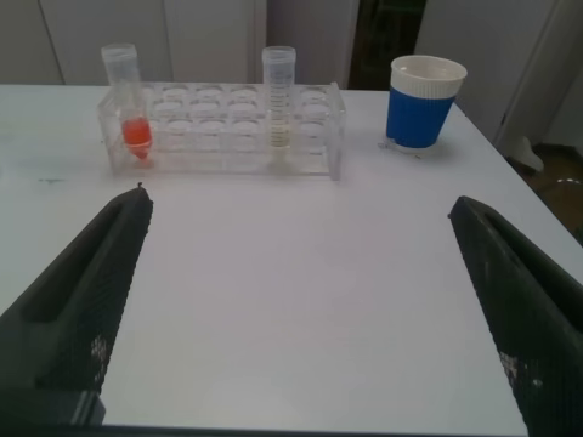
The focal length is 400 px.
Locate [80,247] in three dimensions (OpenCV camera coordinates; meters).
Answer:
(-0.049, 0.007, 0.089)

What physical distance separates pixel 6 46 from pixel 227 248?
1368 millimetres

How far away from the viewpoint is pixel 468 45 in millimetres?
1462

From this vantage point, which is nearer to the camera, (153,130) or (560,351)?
(560,351)

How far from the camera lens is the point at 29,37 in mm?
1241

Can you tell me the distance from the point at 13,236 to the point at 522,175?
188.1 cm

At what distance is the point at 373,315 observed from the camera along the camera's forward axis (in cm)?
28.6

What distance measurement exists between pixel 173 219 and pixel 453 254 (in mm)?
247

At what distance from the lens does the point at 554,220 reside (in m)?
0.39

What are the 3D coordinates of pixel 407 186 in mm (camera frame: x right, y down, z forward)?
(120, -33, 417)

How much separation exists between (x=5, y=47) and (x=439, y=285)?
1504 millimetres

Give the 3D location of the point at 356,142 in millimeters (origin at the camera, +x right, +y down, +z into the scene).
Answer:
(78, -92, 486)

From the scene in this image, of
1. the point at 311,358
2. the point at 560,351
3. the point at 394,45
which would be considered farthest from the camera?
the point at 394,45

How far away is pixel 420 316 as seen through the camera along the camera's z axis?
0.943 feet

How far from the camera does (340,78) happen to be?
1.25 m

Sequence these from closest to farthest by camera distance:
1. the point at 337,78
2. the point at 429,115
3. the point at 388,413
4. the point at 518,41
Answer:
the point at 388,413, the point at 429,115, the point at 337,78, the point at 518,41

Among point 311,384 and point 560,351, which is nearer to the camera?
point 560,351

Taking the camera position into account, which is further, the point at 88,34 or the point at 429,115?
the point at 88,34

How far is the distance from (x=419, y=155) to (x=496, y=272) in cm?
38.7

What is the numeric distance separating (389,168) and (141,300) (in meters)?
0.29

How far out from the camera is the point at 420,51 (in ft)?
4.94

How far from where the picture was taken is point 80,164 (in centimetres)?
42.1

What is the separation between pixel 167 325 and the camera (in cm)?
26.9
